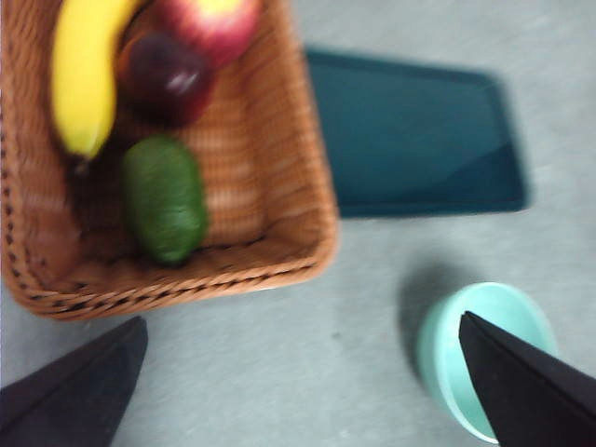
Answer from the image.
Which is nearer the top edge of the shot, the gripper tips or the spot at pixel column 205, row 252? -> the spot at pixel column 205, row 252
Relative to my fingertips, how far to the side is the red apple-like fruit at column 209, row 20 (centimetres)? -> left by 6.5
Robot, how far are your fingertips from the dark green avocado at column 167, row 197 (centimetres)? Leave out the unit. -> 17.3
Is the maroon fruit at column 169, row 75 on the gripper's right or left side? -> left
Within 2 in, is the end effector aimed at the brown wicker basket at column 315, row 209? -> yes
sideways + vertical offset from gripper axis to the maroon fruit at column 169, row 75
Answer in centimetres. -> left by 8.7 / up by 6.5
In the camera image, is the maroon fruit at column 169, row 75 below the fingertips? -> no
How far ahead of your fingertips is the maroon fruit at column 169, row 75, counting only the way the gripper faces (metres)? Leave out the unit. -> 0.178
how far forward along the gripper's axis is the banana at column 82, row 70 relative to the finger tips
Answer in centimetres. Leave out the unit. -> 17.9
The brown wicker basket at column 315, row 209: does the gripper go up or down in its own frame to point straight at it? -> down
